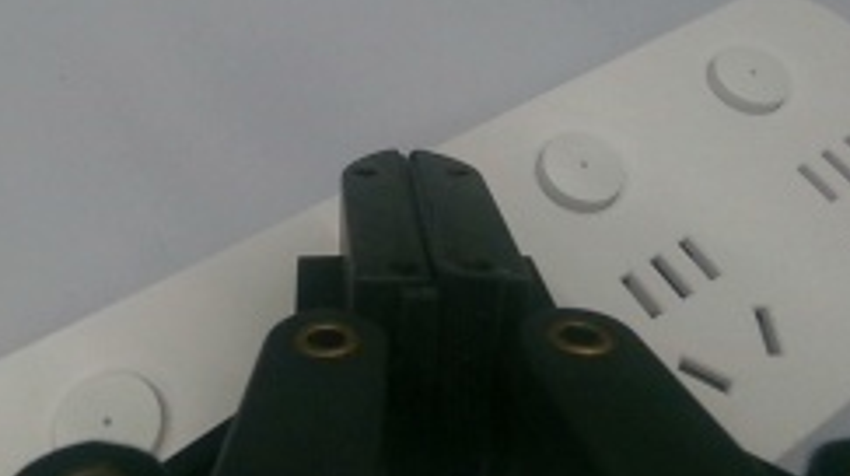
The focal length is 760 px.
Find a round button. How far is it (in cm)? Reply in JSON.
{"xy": [746, 71], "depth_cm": 14.5}
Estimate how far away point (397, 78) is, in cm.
18.3
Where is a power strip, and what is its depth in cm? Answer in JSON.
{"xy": [757, 197], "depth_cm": 13.1}
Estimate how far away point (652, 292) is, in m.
0.120
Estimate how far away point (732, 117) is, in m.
0.140
